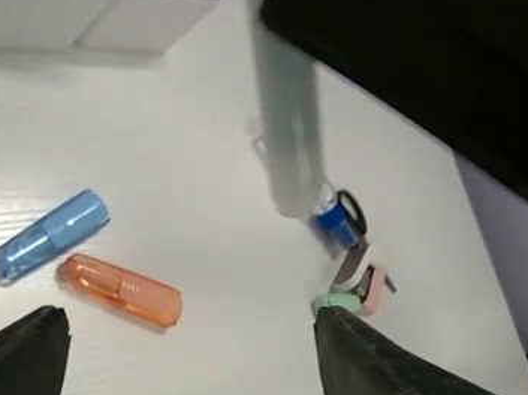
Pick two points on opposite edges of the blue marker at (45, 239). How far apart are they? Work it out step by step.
True size ≈ 2.4 cm
Edges: (35, 222), (56, 256)
Size in pixels = √((56 − 35)² + (256 − 222)²) = 40 px
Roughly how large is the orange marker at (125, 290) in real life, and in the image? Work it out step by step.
True size ≈ 8.6 cm
Edges: (61, 265), (181, 313)
Size in pixels = √((181 − 61)² + (313 − 265)²) = 129 px
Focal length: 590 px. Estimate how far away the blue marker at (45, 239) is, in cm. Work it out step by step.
Distance from the camera = focal length × true size ÷ size in pixels = 590 × 2.4 ÷ 40 = 35.4 cm
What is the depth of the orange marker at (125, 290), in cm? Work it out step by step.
Distance from the camera = focal length × true size ÷ size in pixels = 590 × 8.6 ÷ 129 = 39.3 cm
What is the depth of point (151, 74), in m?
0.467
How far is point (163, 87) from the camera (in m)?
0.470
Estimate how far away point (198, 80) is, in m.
0.500
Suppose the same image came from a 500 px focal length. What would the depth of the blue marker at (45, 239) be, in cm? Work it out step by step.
Distance from the camera = focal length × true size ÷ size in pixels = 500 × 2.4 ÷ 40 = 30.0 cm
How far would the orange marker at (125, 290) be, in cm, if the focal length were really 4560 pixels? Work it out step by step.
Distance from the camera = focal length × true size ÷ size in pixels = 4560 × 8.6 ÷ 129 = 304.0 cm
